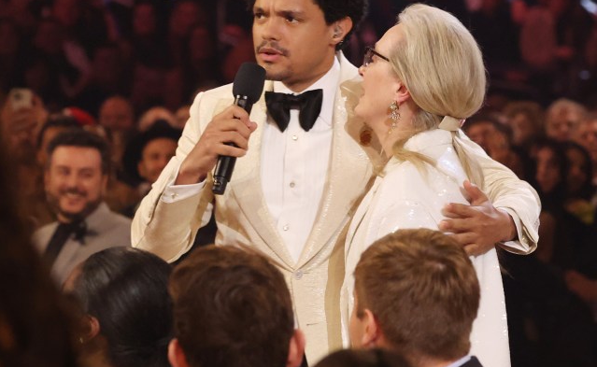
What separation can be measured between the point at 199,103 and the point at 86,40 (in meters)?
8.91

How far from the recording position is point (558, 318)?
859cm

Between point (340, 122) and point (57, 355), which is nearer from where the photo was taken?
point (57, 355)

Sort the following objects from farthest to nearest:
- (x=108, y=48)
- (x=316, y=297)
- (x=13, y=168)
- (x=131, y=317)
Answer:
(x=108, y=48)
(x=316, y=297)
(x=131, y=317)
(x=13, y=168)

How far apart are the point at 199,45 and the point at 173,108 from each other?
457 millimetres

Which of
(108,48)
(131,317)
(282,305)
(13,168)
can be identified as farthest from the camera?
(108,48)

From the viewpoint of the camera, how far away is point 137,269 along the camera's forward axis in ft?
15.1

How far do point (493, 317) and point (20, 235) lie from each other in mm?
3673

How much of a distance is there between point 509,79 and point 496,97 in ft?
5.15

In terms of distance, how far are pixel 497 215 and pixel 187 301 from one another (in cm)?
170

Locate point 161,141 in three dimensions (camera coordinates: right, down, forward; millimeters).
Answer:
(-574, -176, 10097)

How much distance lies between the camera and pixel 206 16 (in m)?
15.3

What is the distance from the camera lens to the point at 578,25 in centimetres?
1653

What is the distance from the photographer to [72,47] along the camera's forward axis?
14.6 m

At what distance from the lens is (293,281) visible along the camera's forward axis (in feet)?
18.3

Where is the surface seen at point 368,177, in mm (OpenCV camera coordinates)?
(165, -13, 5691)

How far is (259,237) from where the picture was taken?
5681 mm

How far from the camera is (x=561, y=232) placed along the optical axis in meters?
9.49

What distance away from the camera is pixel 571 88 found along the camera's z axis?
53.3 feet

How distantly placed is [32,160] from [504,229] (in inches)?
215

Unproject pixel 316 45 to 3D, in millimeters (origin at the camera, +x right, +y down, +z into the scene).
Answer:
(43, -335, 5846)

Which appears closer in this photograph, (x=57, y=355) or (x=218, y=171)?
(x=57, y=355)

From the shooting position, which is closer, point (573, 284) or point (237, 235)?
point (237, 235)
